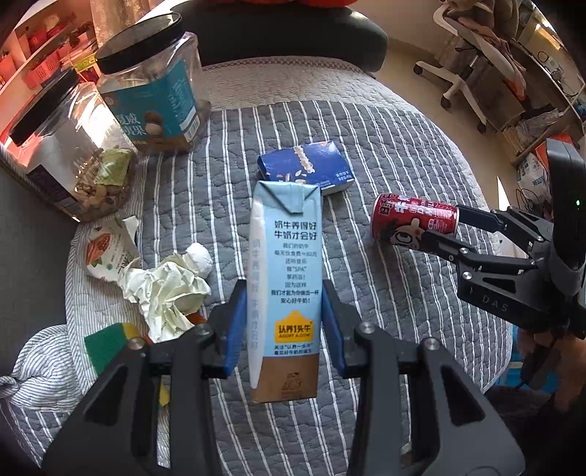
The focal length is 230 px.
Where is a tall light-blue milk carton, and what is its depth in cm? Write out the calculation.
Location: (286, 256)
Edges: (247, 292), (321, 292)
Apparent size = 321 - 247 = 74 px
Actual size ~ 3.7 cm
Depth = focal length * actual size / apparent size = 230 * 3.7 / 74 = 11.5 cm
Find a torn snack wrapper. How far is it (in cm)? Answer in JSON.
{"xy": [106, 253], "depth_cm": 18.4}
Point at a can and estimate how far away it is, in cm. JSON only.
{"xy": [414, 218], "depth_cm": 18.6}
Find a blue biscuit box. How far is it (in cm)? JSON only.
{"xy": [306, 172], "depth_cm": 22.7}
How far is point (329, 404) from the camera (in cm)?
17.1
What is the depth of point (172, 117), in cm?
18.6
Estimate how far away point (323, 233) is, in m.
0.23
